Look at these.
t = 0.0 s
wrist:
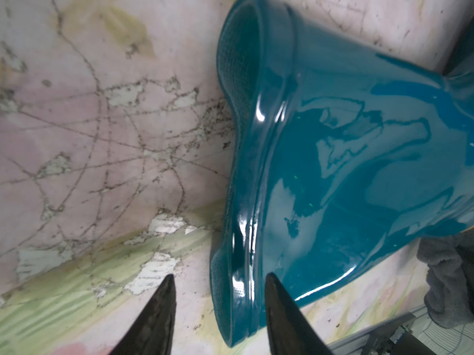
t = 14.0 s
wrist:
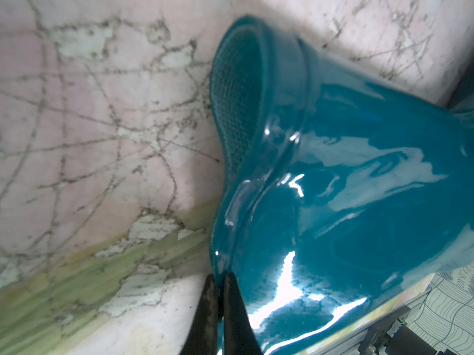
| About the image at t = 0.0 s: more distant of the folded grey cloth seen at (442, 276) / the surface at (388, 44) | The folded grey cloth seen at (442, 276) |
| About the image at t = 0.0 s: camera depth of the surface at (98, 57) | 6.9 centimetres |
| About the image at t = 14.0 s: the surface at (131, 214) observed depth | 7.4 centimetres |
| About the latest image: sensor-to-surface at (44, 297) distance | 6.7 centimetres |
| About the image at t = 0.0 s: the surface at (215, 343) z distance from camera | 16.0 centimetres |
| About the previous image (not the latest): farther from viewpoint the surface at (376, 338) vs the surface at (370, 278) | The surface at (376, 338) |
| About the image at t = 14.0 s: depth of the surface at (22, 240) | 5.8 centimetres |
